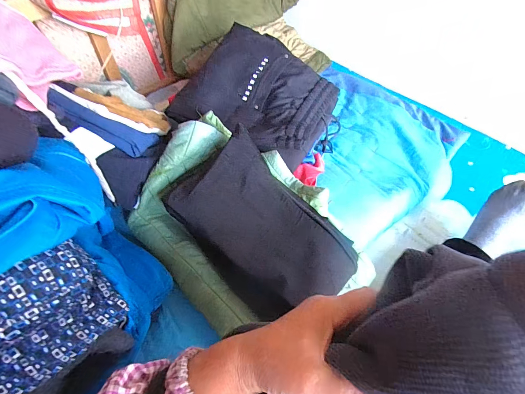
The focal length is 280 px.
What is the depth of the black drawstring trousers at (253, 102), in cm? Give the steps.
Endpoints: (203, 64), (314, 146)
Actual size ~ 30.6 cm
Apparent size = sqrt((314 - 203)**2 + (146 - 64)**2) = 138 px
Depth = focal length * actual size / apparent size = 280 * 30.6 / 138 = 62.1 cm
